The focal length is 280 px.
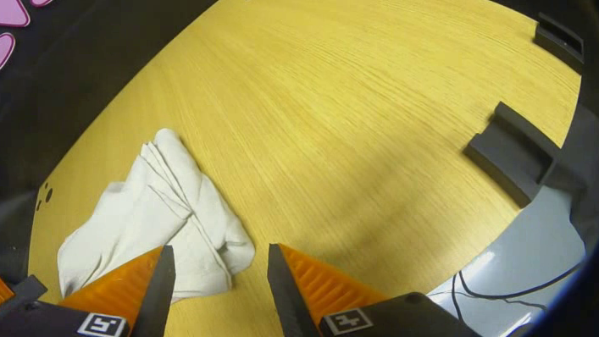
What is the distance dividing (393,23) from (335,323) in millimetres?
317

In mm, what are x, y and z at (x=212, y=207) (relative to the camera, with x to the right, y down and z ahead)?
(-76, 41, 233)

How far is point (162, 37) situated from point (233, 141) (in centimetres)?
46.9

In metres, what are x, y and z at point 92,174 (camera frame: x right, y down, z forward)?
(-0.415, 0.027, 0.439)

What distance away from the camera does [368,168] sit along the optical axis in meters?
0.216

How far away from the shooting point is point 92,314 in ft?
0.187

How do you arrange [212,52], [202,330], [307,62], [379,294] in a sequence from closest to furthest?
1. [379,294]
2. [202,330]
3. [307,62]
4. [212,52]

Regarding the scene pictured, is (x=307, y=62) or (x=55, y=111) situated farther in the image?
(x=55, y=111)

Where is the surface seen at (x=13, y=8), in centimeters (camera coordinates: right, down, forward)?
(-57.8, -38.3, 22.1)

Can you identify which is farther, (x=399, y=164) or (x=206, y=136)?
(x=206, y=136)

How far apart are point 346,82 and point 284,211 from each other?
15.3cm

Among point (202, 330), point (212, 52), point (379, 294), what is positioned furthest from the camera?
point (212, 52)

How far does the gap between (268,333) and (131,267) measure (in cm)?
13.7

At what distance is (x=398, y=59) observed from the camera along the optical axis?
241 millimetres

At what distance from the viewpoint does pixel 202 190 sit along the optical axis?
0.249 metres

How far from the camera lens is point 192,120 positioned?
1.158 ft

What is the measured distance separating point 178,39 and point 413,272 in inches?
26.21

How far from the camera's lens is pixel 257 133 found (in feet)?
0.945

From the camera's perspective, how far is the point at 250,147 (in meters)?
0.285

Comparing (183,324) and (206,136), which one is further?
(206,136)

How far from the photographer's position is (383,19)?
0.271 m

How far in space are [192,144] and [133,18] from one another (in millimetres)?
440

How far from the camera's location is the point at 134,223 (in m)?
0.234
